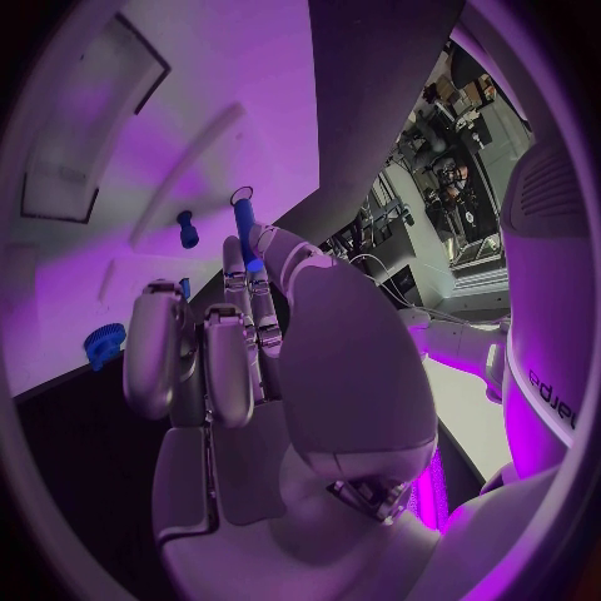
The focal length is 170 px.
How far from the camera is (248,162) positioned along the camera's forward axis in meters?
0.107

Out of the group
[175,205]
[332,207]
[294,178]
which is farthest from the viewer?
[332,207]

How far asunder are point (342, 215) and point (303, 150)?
1.139 feet

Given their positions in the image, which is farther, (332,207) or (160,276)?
(332,207)

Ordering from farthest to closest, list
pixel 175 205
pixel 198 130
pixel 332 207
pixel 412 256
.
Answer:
1. pixel 412 256
2. pixel 332 207
3. pixel 175 205
4. pixel 198 130

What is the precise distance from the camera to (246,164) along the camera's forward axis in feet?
0.353

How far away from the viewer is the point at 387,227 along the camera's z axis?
1252mm

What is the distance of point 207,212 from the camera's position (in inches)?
4.72

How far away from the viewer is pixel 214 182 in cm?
10.0

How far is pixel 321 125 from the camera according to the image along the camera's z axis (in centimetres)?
11.8

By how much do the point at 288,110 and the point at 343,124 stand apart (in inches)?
3.00

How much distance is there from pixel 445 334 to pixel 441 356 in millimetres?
44

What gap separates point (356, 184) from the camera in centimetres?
29.5

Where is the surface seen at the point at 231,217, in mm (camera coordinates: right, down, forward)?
(-63, -64, 150)

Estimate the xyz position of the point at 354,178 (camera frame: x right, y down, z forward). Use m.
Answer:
(0.107, -0.175, 0.264)

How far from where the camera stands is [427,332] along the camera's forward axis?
1.160 ft

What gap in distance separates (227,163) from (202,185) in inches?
0.83

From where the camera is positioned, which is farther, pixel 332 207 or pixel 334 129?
pixel 332 207

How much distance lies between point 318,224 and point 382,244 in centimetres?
113.0

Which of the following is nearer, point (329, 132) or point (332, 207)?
point (329, 132)

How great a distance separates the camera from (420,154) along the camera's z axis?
1.461 metres

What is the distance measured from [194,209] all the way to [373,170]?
318mm

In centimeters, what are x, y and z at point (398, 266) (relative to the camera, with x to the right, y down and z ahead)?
(87.1, -22.6, 125.7)
